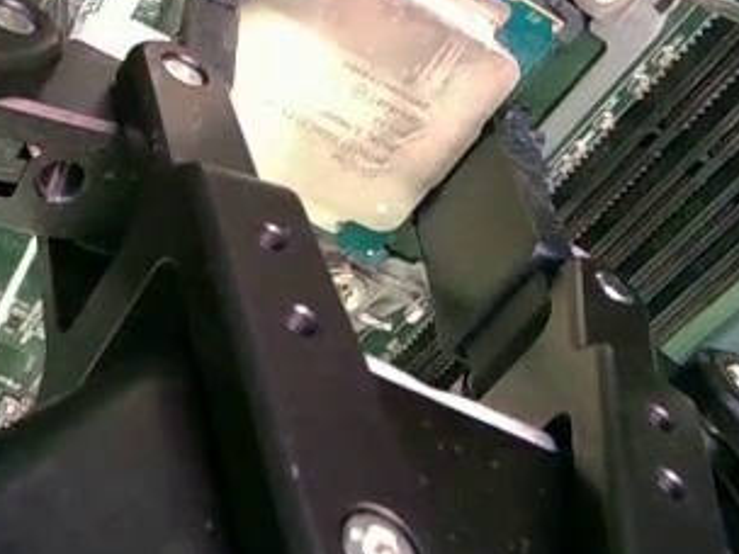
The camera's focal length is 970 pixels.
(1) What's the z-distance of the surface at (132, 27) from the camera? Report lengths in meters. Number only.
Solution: 0.143
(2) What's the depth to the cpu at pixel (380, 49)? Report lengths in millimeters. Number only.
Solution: 139
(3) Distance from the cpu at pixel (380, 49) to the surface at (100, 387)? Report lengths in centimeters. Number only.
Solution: 8.2
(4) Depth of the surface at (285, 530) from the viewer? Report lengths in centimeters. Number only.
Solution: 6.3
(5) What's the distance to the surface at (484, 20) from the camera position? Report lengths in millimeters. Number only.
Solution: 142
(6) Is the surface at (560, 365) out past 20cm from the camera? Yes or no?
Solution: No
